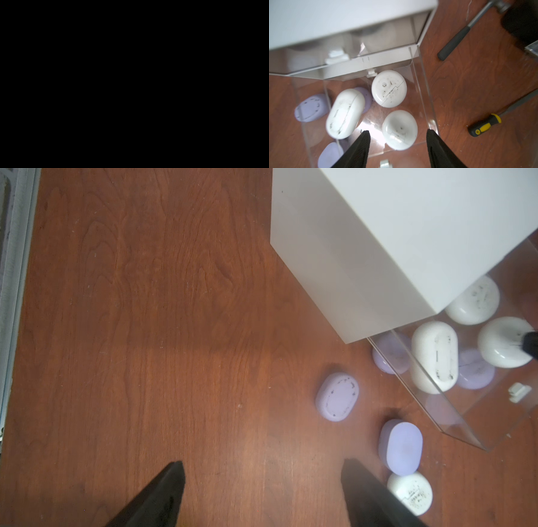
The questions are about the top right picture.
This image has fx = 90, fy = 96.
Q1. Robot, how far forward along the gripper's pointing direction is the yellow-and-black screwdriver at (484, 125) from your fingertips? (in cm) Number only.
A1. 6.3

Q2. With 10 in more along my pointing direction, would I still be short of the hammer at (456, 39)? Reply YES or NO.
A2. NO

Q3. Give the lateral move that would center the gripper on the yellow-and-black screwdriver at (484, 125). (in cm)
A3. right by 15.8

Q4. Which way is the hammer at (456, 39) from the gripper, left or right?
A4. right

